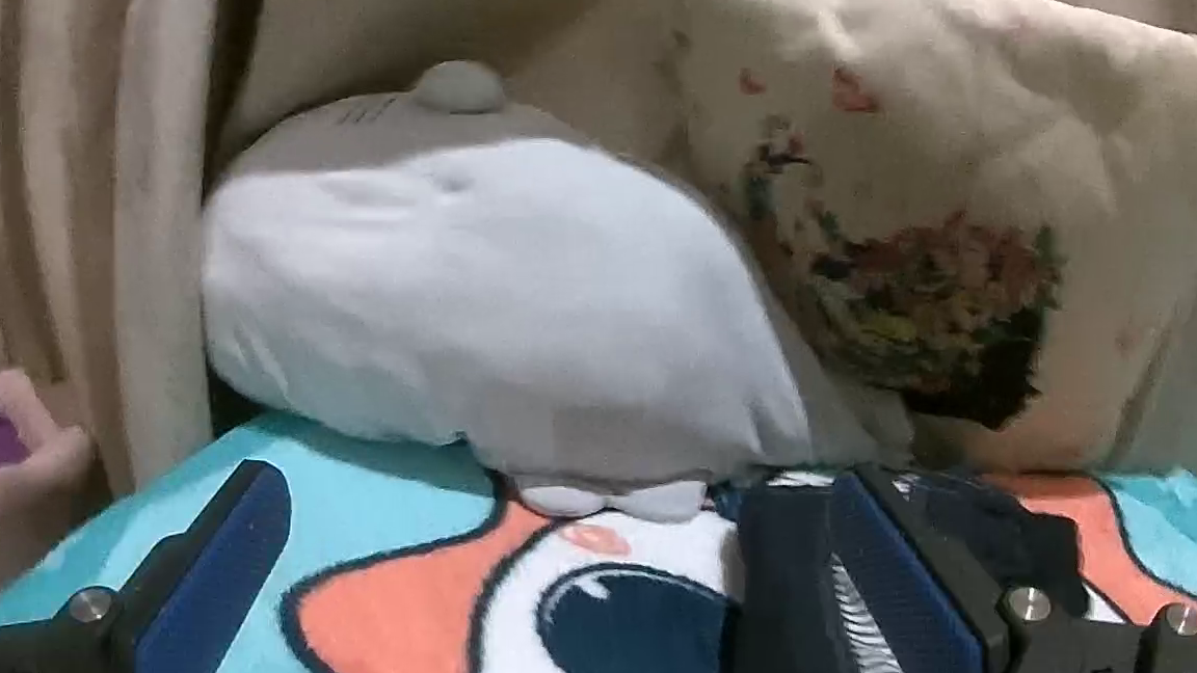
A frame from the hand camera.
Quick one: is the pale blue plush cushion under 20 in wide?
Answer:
Yes.
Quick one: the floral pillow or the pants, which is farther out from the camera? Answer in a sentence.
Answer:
That would be the floral pillow.
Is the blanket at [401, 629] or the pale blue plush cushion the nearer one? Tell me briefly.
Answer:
Closer: the blanket
